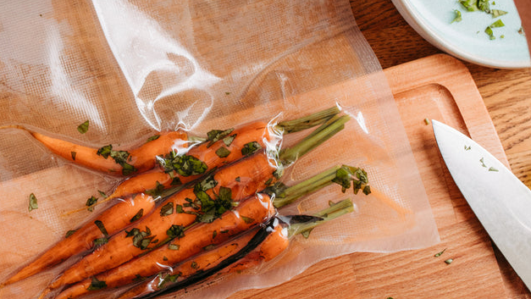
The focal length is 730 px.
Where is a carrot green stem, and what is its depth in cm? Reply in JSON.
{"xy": [318, 183], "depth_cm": 39.7}
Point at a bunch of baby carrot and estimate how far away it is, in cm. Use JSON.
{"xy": [187, 211], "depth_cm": 40.4}
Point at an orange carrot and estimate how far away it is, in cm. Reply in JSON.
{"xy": [232, 254], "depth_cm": 40.0}
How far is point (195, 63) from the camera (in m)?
0.405
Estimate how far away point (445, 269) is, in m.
0.414
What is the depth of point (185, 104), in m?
0.407
